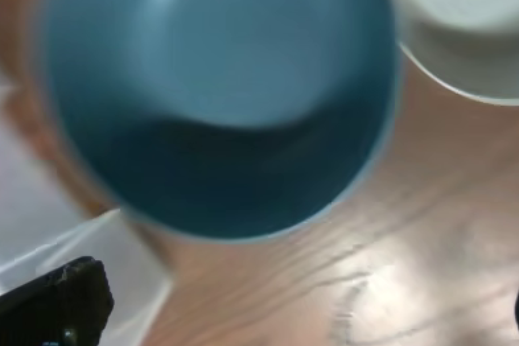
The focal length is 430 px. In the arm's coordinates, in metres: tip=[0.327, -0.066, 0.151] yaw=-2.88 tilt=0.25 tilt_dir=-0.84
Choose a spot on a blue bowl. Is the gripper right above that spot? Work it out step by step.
Blue bowl: pixel (221, 77)
Going straight down, the gripper lands at: (336, 161)
Gap right in the picture ≈ -0.070 m
Gap up in the picture ≈ 0.039 m
Picture right, in the arm's axes = (cos(yaw), sin(yaw)) = (cos(-2.88), sin(-2.88)) = (-0.966, -0.259)
Picture up, in the arm's axes = (-sin(yaw), cos(yaw)) = (0.259, -0.966)
Move = gap right · picture right + gap up · picture up = -0.070 · (-0.966, -0.259) + 0.039 · (0.259, -0.966) = (0.078, -0.020) m
New position = tip + move = (0.327, -0.066) + (0.078, -0.020) = (0.405, -0.086) m
Length of the move = √(0.078² + (-0.020)²) = 0.081 m
Lined up (within 0.02 m)? 0.081 ≥ 0.02, so no
